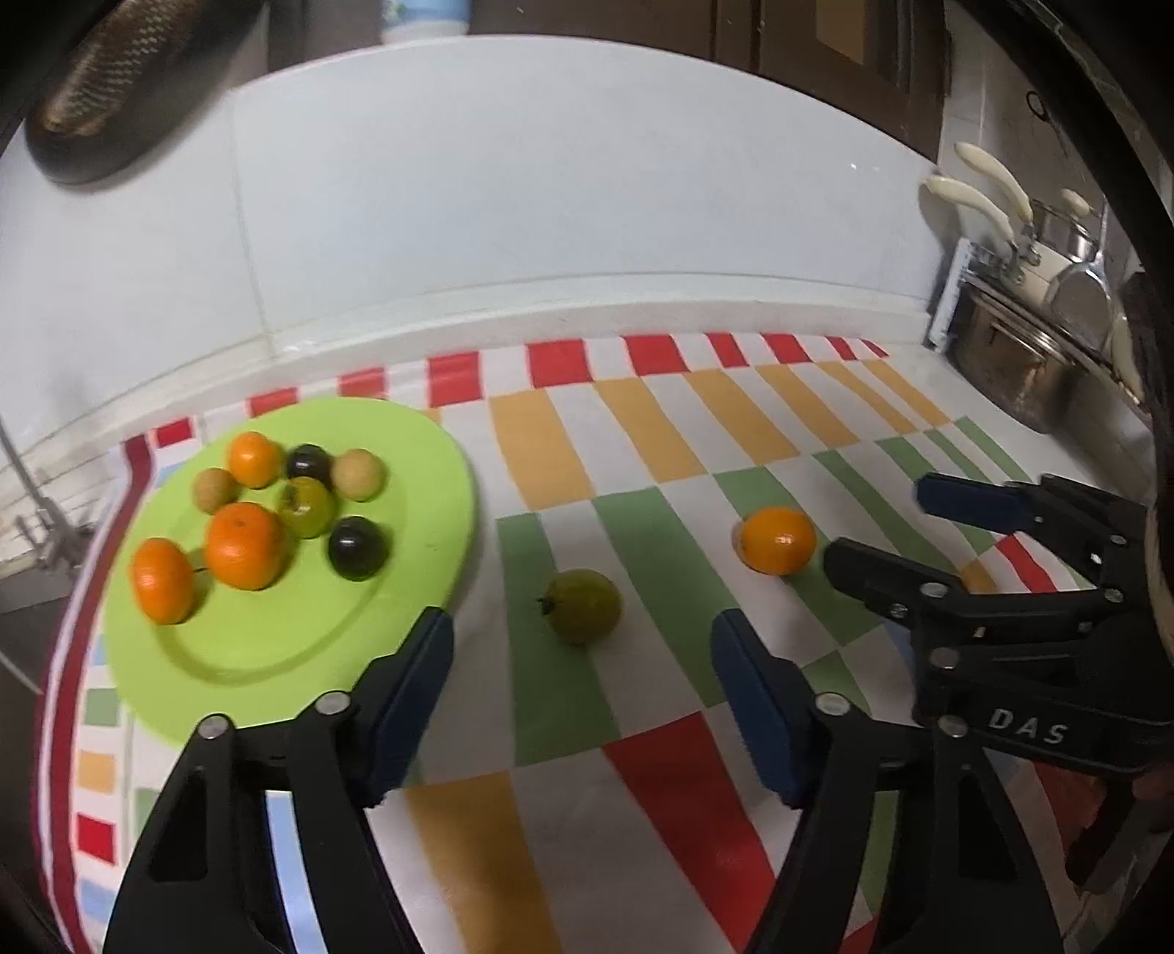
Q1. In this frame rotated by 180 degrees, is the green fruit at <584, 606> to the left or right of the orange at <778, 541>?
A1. right

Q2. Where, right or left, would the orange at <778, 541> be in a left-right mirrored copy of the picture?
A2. left

